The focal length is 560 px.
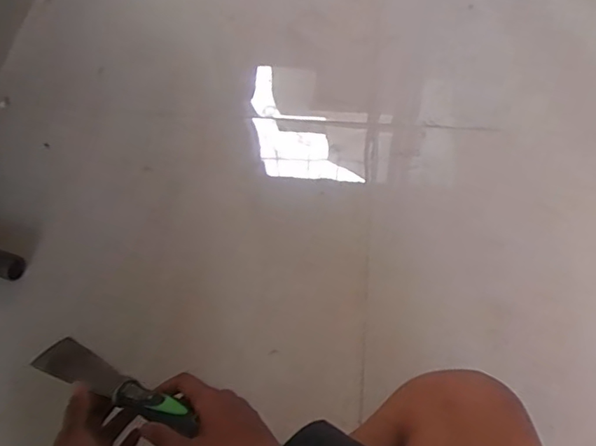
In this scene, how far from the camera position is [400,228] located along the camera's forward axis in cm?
80.4

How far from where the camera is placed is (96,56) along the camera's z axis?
3.357 ft

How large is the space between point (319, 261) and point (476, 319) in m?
0.227

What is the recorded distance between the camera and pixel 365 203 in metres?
0.826

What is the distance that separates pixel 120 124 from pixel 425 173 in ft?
1.876

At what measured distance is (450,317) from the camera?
0.732 meters

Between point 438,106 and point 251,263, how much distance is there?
0.429 m

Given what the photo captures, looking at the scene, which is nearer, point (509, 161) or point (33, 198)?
point (509, 161)

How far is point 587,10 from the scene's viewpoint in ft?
3.368

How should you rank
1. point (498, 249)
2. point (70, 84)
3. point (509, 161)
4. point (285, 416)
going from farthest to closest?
1. point (70, 84)
2. point (509, 161)
3. point (498, 249)
4. point (285, 416)

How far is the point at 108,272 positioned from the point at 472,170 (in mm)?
563

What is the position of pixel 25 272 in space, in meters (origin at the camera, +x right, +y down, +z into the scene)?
(-0.363, 0.068, 0.770)

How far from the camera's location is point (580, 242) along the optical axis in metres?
0.772

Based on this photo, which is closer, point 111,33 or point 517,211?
point 517,211

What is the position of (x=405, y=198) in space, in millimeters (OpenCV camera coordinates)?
(163, -37, 831)

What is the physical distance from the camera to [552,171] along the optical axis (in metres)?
0.853

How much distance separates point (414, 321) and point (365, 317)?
0.067 metres

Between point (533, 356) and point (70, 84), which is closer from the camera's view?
point (533, 356)

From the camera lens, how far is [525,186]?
0.838 m

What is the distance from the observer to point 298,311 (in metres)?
0.737

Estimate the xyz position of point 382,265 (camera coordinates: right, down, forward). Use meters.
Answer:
(0.119, 0.060, 0.765)

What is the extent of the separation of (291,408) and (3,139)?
62.9 cm

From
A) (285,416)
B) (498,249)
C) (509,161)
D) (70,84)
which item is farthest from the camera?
(70,84)
